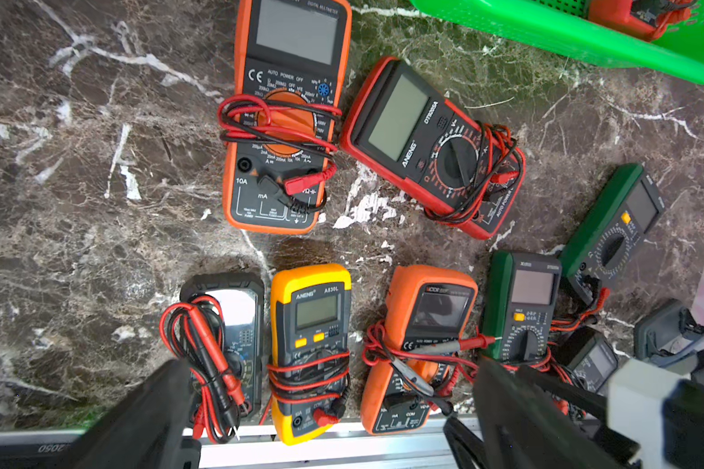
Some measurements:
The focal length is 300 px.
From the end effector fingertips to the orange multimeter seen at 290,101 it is 17.6cm.
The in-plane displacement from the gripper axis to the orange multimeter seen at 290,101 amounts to 3.0cm left and 5.2cm up.
